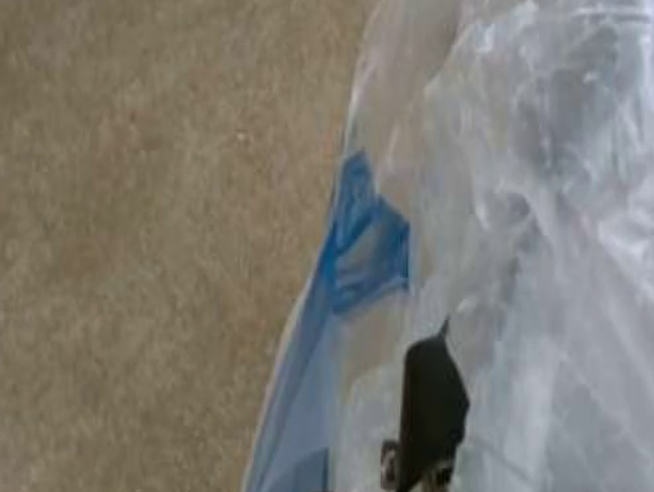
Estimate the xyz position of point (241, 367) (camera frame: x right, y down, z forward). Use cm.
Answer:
(-5.4, 5.9, 43.6)

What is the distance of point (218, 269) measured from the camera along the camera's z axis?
18.52 inches

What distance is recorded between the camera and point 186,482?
0.405 metres

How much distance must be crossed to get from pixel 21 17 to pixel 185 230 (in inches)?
8.55

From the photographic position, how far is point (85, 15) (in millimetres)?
587

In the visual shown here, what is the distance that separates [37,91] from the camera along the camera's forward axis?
550 mm

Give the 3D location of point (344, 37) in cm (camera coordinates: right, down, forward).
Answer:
(1.7, -13.1, 56.6)

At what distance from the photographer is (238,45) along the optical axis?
566 millimetres

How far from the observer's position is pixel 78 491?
407 millimetres

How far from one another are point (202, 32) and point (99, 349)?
22.6 cm

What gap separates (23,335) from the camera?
1.495 feet

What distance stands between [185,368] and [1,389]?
111mm

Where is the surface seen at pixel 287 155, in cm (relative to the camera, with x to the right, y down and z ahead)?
(-2.7, -5.1, 51.3)

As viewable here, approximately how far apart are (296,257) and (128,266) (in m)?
0.114

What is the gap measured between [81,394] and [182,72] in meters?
0.215

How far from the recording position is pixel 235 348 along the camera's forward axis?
0.442 metres

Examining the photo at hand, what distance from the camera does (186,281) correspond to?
467 millimetres
